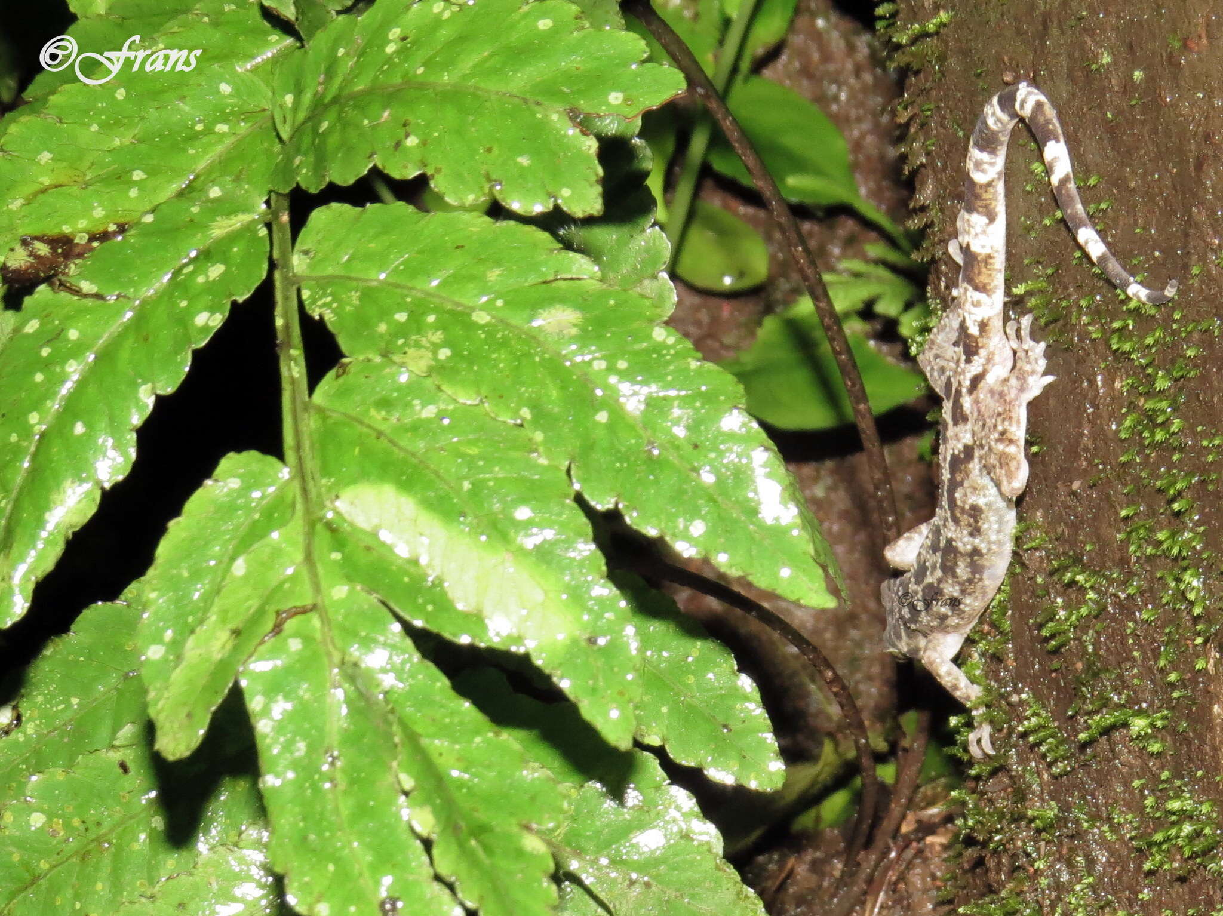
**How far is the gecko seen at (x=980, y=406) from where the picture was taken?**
33.4 centimetres

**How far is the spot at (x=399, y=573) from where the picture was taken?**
20.6 centimetres

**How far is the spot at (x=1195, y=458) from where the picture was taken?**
25.9 centimetres

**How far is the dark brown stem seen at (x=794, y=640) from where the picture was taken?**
31.3 centimetres

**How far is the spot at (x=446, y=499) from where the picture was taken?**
20.8 centimetres

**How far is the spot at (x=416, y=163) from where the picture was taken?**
22.5 centimetres

